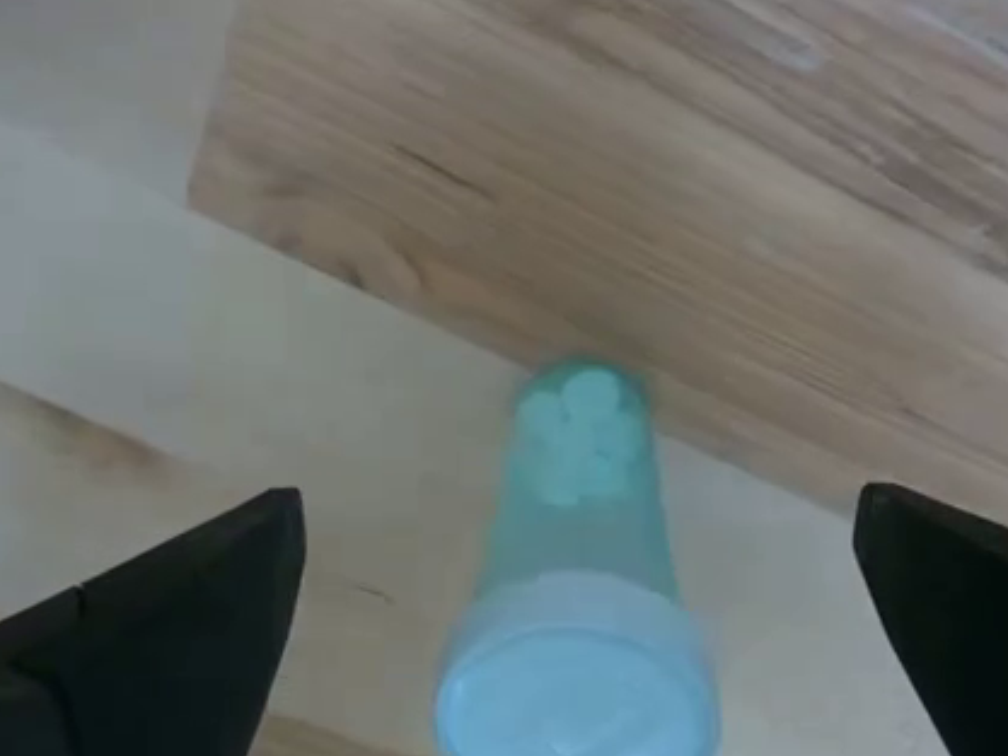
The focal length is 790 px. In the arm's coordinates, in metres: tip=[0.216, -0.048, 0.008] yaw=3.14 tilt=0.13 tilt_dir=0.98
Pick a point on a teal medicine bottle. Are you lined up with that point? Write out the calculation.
Teal medicine bottle: at (571, 501)
Where the gripper would land: (579, 522)
Offset right in the image ≈ -0.002 m
Offset up in the image ≈ 0.011 m
Image right, in the arm's axes = (cos(yaw), sin(yaw)) = (cos(3.14), sin(3.14)) = (-1.000, 0.002)
Image up, in the arm's axes = (-sin(yaw), cos(yaw)) = (-0.002, -1.000)
Move = offset right · image right + offset up · image up = -0.002 · (-1.000, 0.002) + 0.011 · (-0.002, -1.000) = (0.002, -0.011) m
New position = tip + move = (0.216, -0.048) + (0.002, -0.011) = (0.218, -0.059) m
Distance to move = √(0.002² + (-0.011)²) = 0.011 m
Lined up (within 0.02 m)? 0.011 < 0.02, so yes
